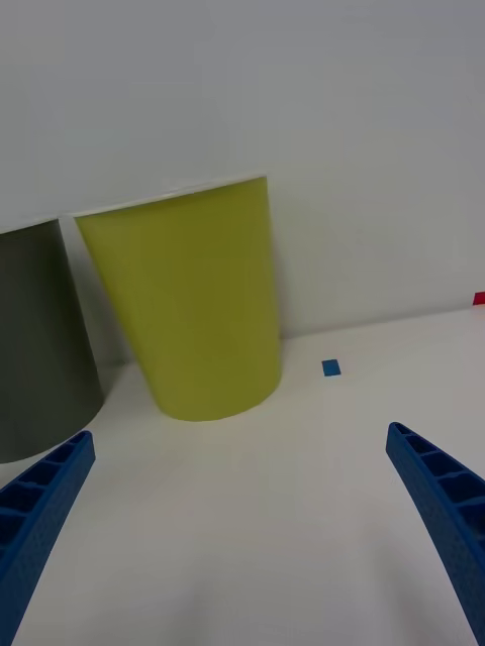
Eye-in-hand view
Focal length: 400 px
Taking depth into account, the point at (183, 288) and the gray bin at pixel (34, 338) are 6.5 inches apart.
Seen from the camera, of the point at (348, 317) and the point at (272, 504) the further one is the point at (348, 317).
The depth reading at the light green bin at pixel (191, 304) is 14.2 inches.
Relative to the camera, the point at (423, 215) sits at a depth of 19.8 inches.
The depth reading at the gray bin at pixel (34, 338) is 15.4 inches.
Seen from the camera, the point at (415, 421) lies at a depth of 14.0 inches.
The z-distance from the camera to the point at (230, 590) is 9.6 inches.
